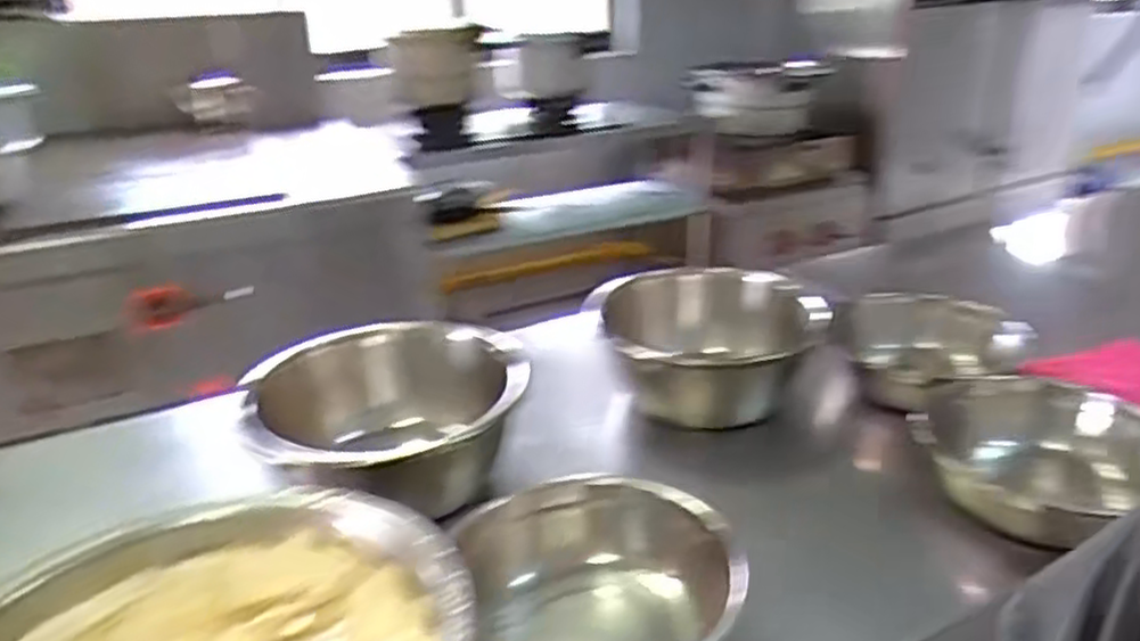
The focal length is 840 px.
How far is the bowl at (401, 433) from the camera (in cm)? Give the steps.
Endpoints: (238, 385), (529, 385)
Actual span ≈ 33.2 cm
Apparent span = 529 - 238 = 291 px
Depth = focal length * actual span / apparent span = 840 * 33.2 / 291 = 95.8 cm
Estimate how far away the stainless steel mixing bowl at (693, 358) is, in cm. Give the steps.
Endpoints: (584, 309), (831, 309)
Actual span ≈ 34.0 cm
Apparent span = 831 - 584 = 247 px
Depth = focal length * actual span / apparent span = 840 * 34.0 / 247 = 115.6 cm
